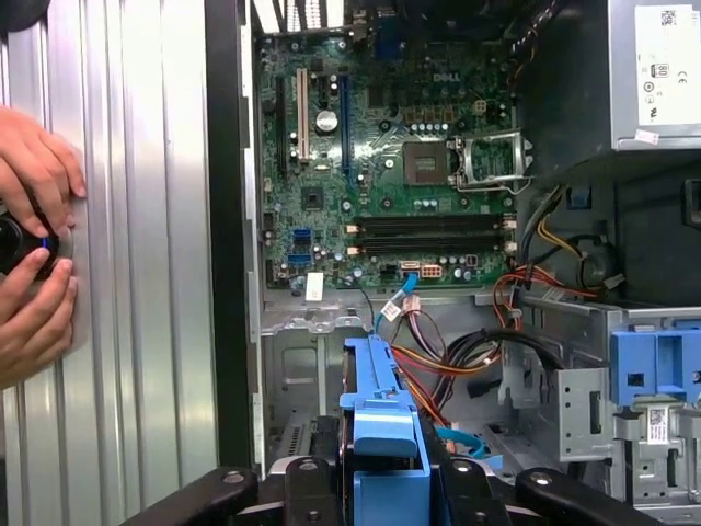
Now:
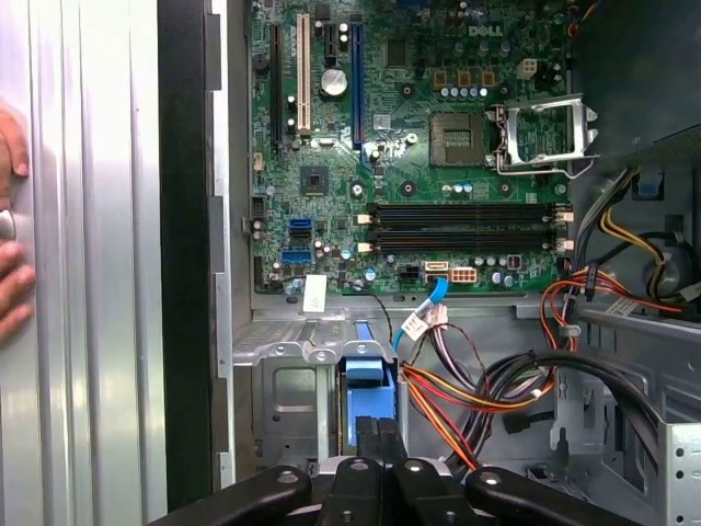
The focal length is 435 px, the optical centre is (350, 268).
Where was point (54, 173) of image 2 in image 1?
[103, 196]
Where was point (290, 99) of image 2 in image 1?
[293, 135]
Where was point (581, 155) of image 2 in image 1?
[520, 176]
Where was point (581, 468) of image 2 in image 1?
[525, 421]
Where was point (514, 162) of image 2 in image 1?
[470, 182]
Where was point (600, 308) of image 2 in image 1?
[538, 295]
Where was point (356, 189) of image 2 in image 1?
[346, 204]
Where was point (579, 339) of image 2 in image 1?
[522, 320]
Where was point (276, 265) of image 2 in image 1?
[283, 266]
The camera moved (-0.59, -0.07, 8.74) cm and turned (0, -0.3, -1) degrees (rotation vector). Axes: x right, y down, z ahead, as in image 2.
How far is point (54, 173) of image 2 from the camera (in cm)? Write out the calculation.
Match in image 1: (103, 196)
Lens distortion: small
Without the rotation = (103, 196) rotated by (0, 0.3, 1) degrees = (107, 192)
Shift in x = 107 − 54 = 53 px
Pixels from centre = 107 − 350 = -243 px
Depth = (focal length × move right − pixels from centre × move ahead) ÷ shift = (435 × (-0.59) − (-243) × 8.74) ÷ 53 = (-256.65 − (-2123.82)) ÷ 53 = 1867.17 ÷ 53 = 35.2 cm
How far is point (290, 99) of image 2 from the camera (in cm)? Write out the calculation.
Match in image 1: (293, 135)
Lens distortion: small
Without the rotation = (293, 135) rotated by (0, 0.3, 1) degrees = (298, 134)
Shift in y = 134 − 99 = 35 px
Pixels from centre = 134 − 268 = -134 px
Depth = (focal length × move down − pixels from centre × move ahead) ÷ shift = (435 × (-0.07) − (-134) × 8.74) ÷ 35 = (-30.45 − (-1171.16)) ÷ 35 = 1140.71 ÷ 35 = 32.6 cm
